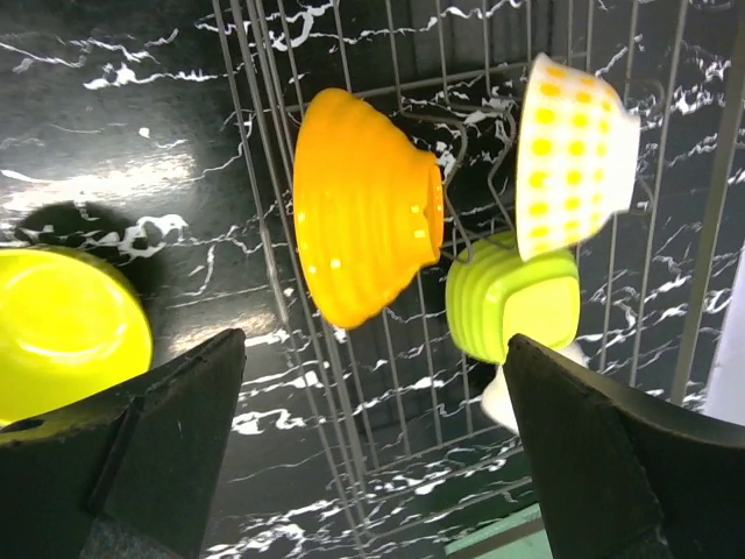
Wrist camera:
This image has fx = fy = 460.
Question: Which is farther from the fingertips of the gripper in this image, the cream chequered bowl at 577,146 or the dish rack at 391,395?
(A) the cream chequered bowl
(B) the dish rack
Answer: (B) the dish rack

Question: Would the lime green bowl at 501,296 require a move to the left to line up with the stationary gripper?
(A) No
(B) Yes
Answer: (B) Yes

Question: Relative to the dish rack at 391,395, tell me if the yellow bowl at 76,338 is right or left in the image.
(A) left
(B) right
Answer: (A) left

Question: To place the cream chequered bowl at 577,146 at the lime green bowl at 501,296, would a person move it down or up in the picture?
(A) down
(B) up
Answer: (A) down

